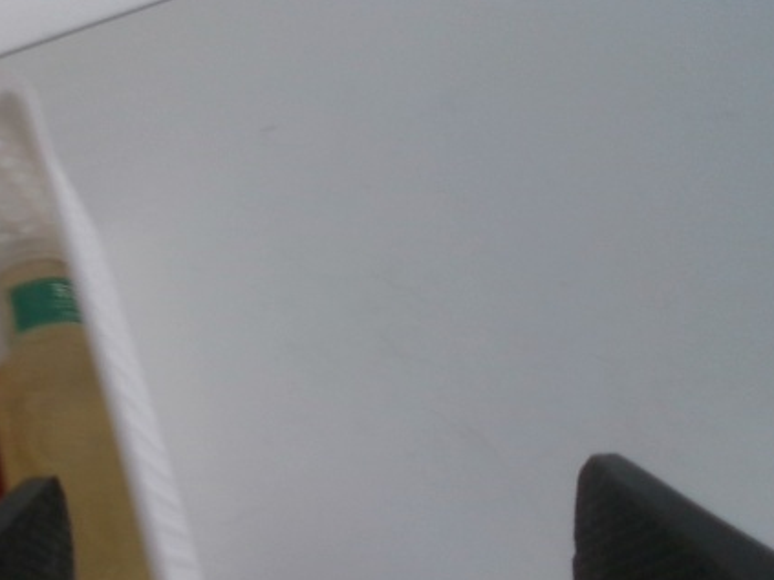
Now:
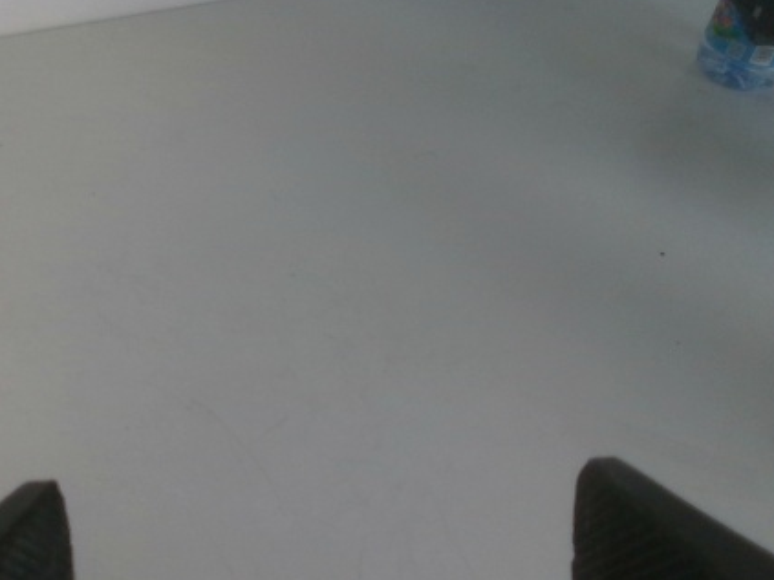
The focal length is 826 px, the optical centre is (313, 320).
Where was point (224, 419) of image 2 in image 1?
[526, 461]
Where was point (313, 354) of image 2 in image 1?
[611, 388]
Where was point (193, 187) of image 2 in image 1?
[474, 174]
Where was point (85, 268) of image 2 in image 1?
[377, 282]
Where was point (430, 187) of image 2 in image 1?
[739, 165]
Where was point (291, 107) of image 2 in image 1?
[577, 51]
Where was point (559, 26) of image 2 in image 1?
out of view
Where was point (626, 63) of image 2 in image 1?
out of view
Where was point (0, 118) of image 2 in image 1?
[268, 85]
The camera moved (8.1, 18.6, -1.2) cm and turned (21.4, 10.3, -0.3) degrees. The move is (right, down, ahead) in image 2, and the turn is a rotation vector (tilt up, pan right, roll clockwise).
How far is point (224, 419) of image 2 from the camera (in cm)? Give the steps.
Match in image 1: (526, 461)
Lens distortion: small
Without the rotation = (526, 461) rotated by (-21.4, -10.3, 0.3) degrees = (389, 809)
Parallax in y = 809 − 419 = 390 px
Pixels from centre = 809 − 320 = 489 px
Depth = (focal length × move down − pixels from centre × move ahead) / parallax = (826 × 18.6 − 489 × (-1.2)) / 390 = (15363.6 − (-586.8)) / 390 = 15950.4 / 390 = 40.9 cm
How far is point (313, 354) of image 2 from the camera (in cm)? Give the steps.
Match in image 1: (611, 388)
Lens distortion: small
Without the rotation = (611, 388) rotated by (-21.4, -10.3, 0.3) degrees = (471, 715)
Parallax in y = 715 − 354 = 361 px
Pixels from centre = 715 − 320 = 395 px
Depth = (focal length × move down − pixels from centre × move ahead) / parallax = (826 × 18.6 − 395 × (-1.2)) / 361 = (15363.6 − (-474)) / 361 = 15837.6 / 361 = 43.9 cm
